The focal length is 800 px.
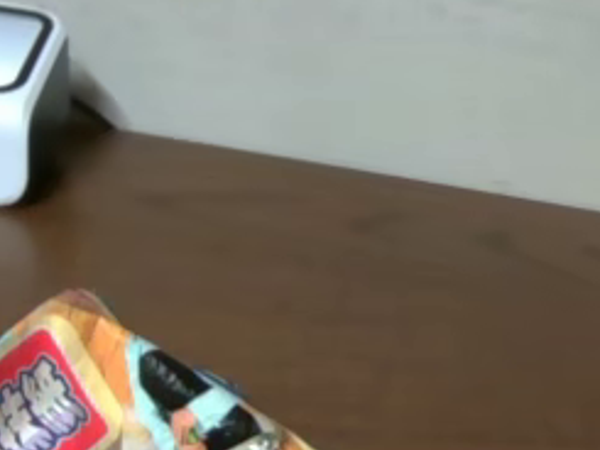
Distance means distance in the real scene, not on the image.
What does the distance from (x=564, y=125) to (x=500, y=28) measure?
0.08 meters

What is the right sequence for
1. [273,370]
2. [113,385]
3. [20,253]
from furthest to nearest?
[20,253] > [273,370] > [113,385]

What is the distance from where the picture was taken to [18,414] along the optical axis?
0.25 meters

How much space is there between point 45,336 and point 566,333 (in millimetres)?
263

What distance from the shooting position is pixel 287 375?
14.28 inches

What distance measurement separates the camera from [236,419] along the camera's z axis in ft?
0.88

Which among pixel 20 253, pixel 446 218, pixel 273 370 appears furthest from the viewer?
pixel 446 218

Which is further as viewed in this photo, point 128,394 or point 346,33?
point 346,33

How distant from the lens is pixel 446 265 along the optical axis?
0.46 metres

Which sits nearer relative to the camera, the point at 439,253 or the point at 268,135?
the point at 439,253

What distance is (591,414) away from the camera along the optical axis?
0.35 metres

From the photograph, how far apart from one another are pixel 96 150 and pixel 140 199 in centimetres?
7.0

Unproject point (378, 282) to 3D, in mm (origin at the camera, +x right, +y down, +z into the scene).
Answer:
(44, 32, 438)

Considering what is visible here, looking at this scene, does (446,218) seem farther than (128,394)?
Yes

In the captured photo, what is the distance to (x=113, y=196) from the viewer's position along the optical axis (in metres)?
0.50

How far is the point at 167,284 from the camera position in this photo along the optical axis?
42.1 centimetres

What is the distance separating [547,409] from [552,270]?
0.437ft

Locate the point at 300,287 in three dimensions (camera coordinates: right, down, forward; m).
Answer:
(0.001, 0.034, 0.428)

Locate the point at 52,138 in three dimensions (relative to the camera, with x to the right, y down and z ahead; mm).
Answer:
(-143, -50, 511)

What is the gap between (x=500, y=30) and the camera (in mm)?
506

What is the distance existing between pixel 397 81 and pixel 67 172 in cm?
21.4

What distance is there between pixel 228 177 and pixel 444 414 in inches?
9.76

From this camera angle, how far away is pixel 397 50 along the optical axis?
0.52m
